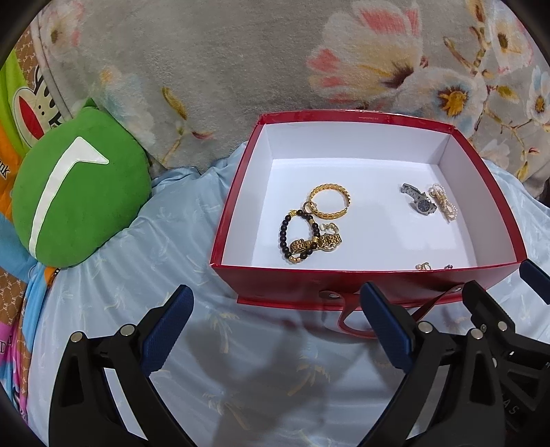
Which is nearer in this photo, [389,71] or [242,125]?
[389,71]

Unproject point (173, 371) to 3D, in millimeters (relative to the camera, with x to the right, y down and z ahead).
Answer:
(-108, 158, 165)

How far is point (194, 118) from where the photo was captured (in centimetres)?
30.7

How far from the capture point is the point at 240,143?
356 mm

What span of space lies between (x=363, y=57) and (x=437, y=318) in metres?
0.347

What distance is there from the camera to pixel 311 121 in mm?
285

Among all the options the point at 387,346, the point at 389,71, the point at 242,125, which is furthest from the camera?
the point at 242,125

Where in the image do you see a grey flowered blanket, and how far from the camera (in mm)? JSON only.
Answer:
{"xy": [241, 62], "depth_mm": 234}

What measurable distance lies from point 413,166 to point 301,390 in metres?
0.363

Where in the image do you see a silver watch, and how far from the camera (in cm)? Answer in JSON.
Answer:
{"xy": [420, 203], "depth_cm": 24.2}

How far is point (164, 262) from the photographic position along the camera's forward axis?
262 mm

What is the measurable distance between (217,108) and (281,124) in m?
0.108

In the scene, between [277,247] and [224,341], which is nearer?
[224,341]

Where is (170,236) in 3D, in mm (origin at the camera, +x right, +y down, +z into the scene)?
(-155, 19, 286)

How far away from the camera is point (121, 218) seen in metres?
0.317

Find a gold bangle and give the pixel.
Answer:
(329, 201)

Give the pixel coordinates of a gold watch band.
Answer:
(331, 242)

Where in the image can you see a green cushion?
(76, 196)

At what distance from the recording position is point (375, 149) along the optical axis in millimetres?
304

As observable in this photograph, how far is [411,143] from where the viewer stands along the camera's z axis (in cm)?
27.6

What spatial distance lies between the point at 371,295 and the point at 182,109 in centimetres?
36.1

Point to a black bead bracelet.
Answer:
[284, 234]

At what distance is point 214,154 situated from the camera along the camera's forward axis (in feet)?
1.228
